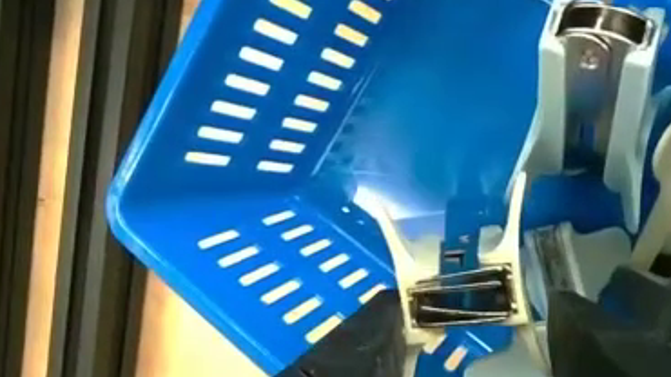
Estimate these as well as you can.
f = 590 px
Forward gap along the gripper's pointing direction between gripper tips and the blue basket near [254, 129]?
5.0cm
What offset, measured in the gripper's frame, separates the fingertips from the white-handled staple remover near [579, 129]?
right 2.3cm, then up 3.2cm, then forward 2.5cm
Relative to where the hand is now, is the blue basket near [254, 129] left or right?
left
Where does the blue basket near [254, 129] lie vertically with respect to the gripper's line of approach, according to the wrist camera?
up 2.7cm
